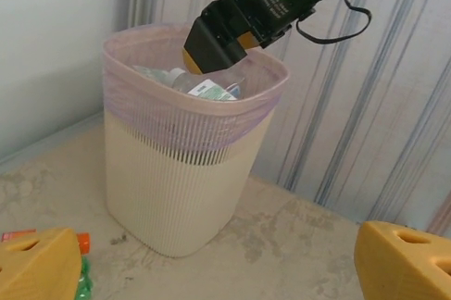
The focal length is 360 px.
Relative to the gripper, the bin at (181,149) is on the left.
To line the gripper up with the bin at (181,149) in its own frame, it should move 4.2cm left and 17.9cm down.
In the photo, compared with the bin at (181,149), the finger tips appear lower.
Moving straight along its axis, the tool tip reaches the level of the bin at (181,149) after 32.4cm.
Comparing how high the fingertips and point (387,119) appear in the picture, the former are lower.
